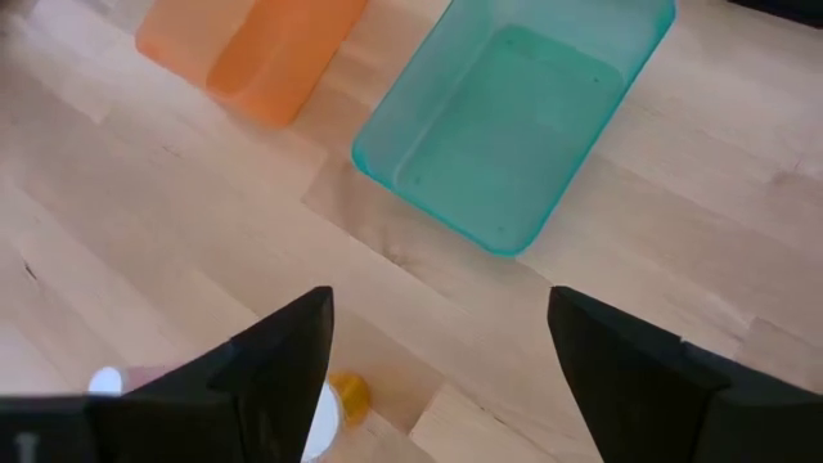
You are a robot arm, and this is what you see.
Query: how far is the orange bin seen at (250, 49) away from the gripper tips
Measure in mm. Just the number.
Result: 378
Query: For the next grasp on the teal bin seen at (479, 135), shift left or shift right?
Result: right
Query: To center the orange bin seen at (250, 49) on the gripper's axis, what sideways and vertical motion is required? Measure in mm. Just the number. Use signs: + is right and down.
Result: [-163, -78]
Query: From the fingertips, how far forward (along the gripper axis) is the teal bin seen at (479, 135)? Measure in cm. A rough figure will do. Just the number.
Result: 23
